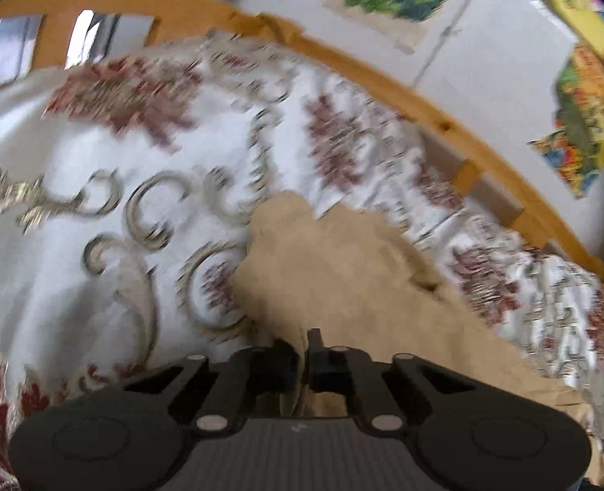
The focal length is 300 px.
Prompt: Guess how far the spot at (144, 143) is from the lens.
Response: Around 7.9 in.

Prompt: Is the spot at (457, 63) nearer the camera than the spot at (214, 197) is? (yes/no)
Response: no

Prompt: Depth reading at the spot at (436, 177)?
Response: Roughly 23.6 in from the viewpoint.

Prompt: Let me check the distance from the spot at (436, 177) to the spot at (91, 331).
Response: They're about 25.7 in apart.

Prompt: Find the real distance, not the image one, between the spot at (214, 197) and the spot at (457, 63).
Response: Around 26.0 in.

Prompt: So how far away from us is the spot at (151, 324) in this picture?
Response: Approximately 6.2 in.

